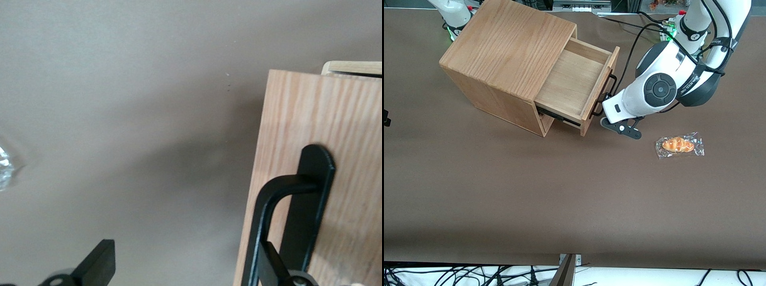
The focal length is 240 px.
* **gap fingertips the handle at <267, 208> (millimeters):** 58
